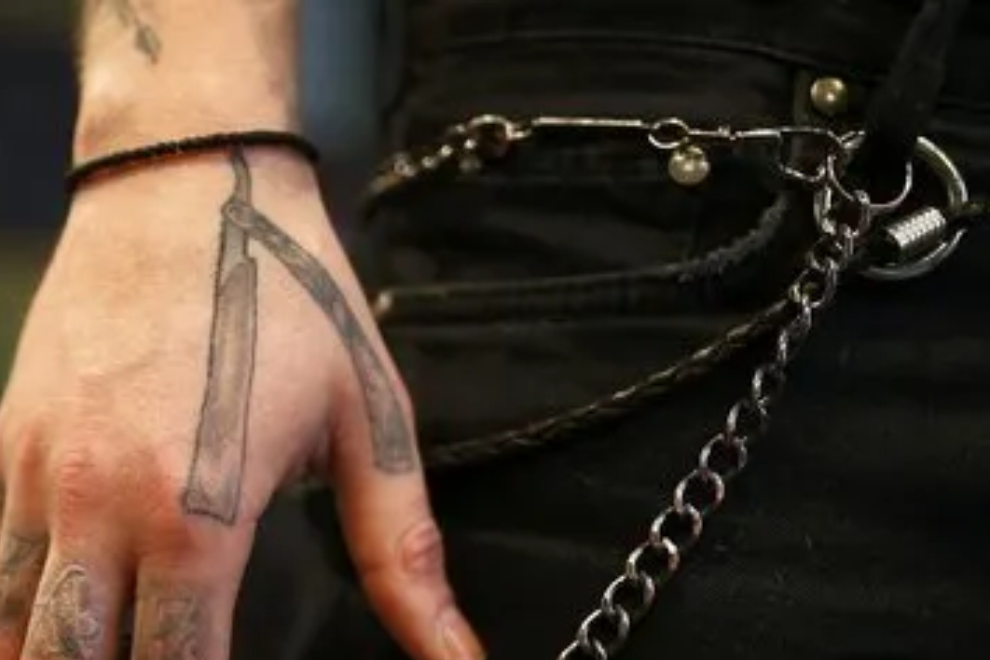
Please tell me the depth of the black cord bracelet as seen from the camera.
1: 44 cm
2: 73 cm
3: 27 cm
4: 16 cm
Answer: 2
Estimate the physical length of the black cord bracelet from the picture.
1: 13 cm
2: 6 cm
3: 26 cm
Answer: 2
